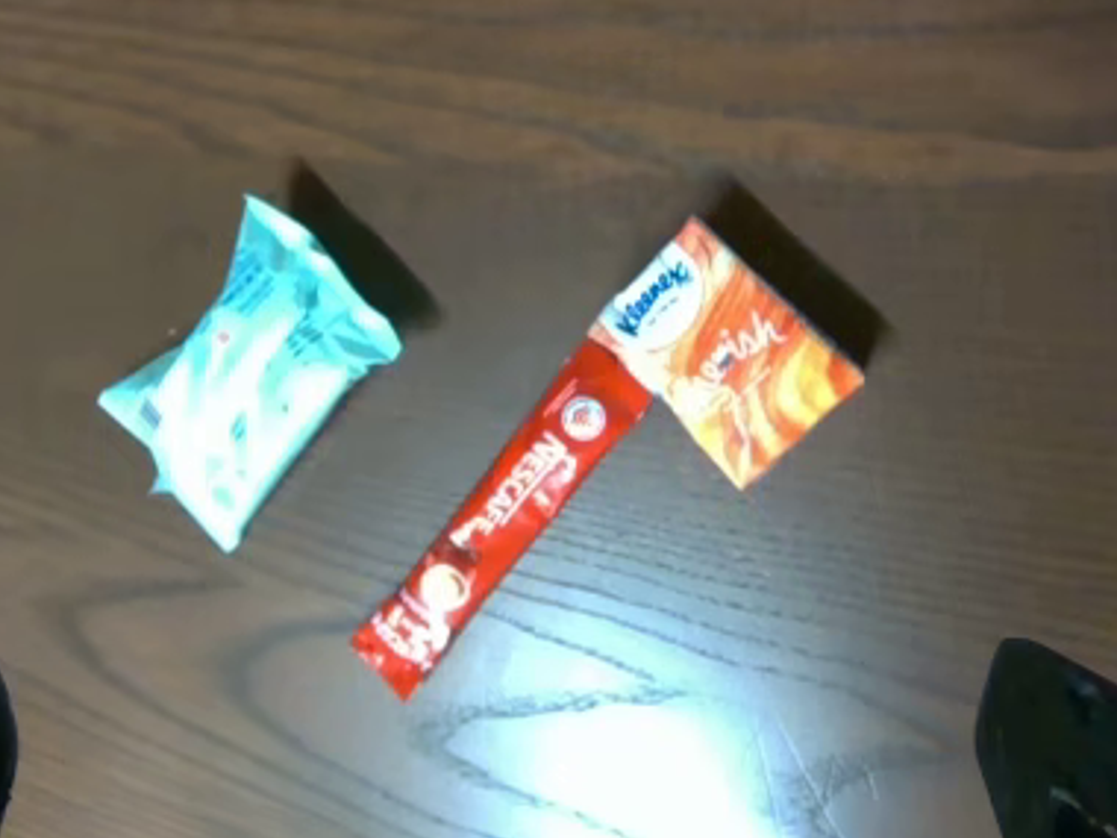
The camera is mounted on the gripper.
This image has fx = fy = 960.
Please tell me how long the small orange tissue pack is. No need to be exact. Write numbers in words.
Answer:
Seven centimetres
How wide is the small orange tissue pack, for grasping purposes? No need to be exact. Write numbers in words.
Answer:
Five centimetres
